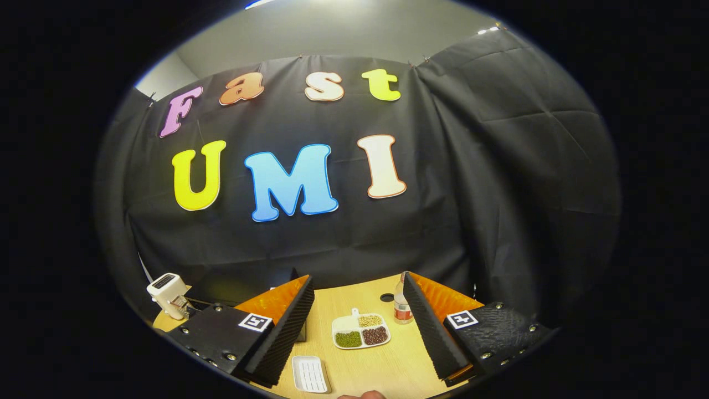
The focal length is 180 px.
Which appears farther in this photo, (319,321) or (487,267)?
(487,267)

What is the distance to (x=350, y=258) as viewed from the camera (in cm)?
67.3

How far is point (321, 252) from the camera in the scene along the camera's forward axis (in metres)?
0.654

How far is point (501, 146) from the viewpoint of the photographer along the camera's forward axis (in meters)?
0.534

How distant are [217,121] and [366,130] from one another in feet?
2.245

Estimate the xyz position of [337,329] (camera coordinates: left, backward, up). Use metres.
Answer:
(0.050, -0.377, -0.401)

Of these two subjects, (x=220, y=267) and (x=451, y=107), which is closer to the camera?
(x=220, y=267)

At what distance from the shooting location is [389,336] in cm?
33.2

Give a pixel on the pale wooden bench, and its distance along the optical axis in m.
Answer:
[354, 299], 0.535 m

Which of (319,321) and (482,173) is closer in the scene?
(319,321)

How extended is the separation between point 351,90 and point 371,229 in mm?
749

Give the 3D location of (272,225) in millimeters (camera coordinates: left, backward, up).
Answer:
(314, -617, -97)

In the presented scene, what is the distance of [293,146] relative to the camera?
2.100 ft

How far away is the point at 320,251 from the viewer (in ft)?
2.147

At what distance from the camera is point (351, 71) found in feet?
2.323

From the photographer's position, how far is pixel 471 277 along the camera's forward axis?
0.723 m

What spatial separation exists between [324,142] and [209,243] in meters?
0.684

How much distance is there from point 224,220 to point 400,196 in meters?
0.741
